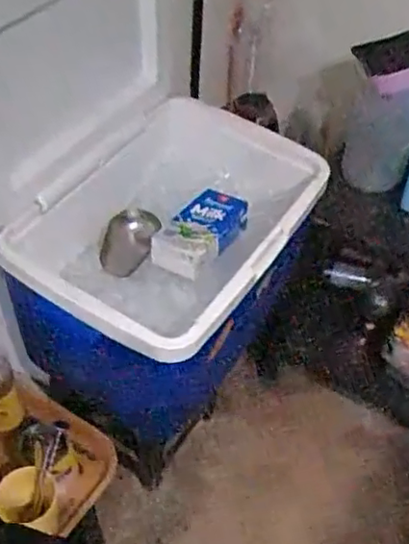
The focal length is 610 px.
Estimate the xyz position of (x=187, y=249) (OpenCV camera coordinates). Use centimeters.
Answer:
(-2.9, -3.6, 102.7)

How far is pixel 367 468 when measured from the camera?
4.678ft

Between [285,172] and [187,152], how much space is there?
0.647ft

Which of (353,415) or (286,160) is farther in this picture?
(353,415)

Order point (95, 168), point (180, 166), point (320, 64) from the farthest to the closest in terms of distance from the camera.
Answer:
point (320, 64), point (180, 166), point (95, 168)

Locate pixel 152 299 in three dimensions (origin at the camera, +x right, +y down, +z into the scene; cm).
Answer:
(-9.3, 5.1, 109.3)

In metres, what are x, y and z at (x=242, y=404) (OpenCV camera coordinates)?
(0.088, 0.302, 1.373)

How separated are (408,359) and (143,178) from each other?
0.810m

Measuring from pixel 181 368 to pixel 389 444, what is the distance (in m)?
0.568

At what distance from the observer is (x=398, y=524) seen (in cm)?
136.3

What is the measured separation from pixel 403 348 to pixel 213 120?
738mm

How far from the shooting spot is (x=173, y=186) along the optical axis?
1.153 m

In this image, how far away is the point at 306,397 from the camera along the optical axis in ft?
4.821

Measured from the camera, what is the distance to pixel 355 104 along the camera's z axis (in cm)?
123.8

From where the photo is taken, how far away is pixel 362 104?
1.226 m

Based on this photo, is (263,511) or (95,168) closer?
(95,168)

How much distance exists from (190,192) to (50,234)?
30.5 centimetres

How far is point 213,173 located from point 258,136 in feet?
0.357

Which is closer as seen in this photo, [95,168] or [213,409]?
[95,168]

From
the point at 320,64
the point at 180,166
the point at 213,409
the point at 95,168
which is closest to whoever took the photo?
the point at 95,168

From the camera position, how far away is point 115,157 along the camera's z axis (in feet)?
3.481

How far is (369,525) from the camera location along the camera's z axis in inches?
53.71

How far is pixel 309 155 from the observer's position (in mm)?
1168
